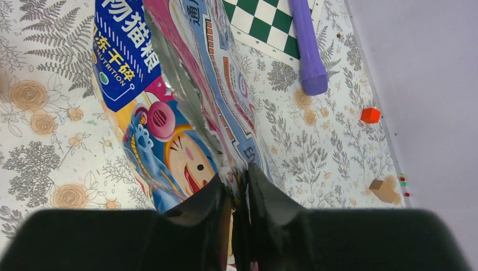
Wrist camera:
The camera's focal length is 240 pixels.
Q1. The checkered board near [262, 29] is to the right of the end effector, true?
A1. yes

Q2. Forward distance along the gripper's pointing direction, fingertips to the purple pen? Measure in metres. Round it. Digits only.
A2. 0.28

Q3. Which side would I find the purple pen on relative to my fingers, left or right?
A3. right

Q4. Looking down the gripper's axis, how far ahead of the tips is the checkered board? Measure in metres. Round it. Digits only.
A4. 0.35

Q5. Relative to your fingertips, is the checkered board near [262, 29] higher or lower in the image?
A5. higher

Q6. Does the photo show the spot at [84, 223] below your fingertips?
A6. yes

